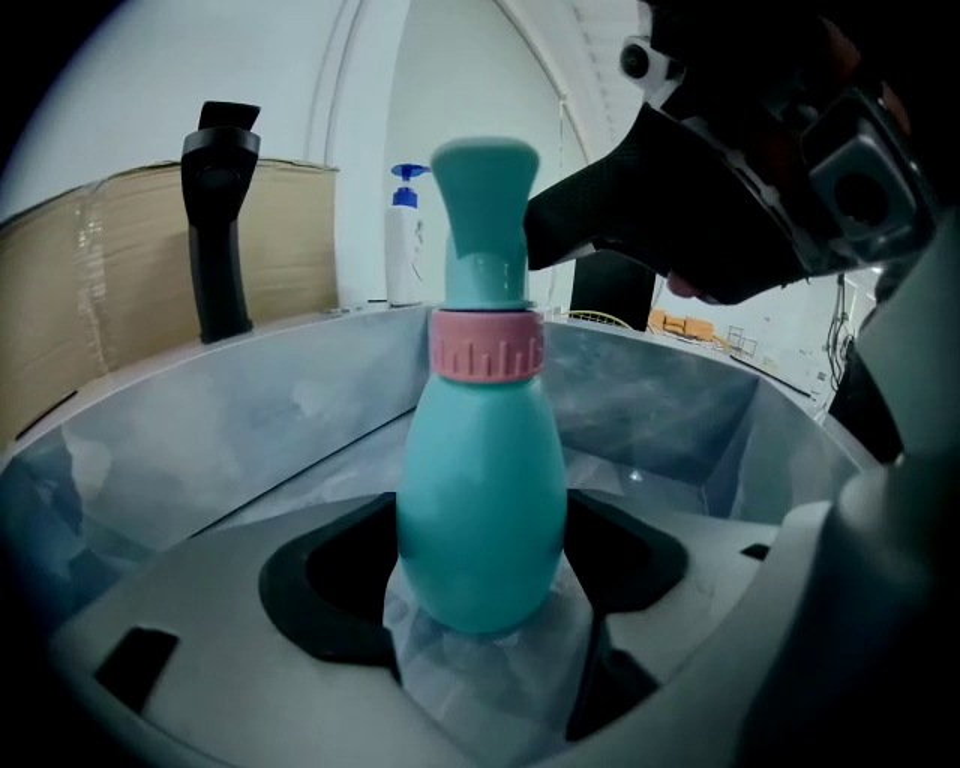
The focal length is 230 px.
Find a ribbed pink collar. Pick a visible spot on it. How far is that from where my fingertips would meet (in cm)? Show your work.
Where the fingertips would meet: pixel (496, 486), depth ~ 11.0 cm
Ribbed pink collar: pixel (488, 347), depth ~ 5.1 cm
Ahead = object depth - fingertip depth = 5.1 - 11.0 = -5.9 cm
Right of the fingertips ~ -0.6 cm
Down from the fingertips ~ -6.1 cm
Total distance = sqrt(ahead**2 + right**2 + down**2) = sqrt((-5.9)**2 + (-0.6)**2 + (-6.1)**2) = 8.5 cm
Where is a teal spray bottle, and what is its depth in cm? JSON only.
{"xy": [480, 497], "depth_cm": 5.5}
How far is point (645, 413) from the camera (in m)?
0.178
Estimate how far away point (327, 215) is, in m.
0.239
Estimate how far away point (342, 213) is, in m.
0.259
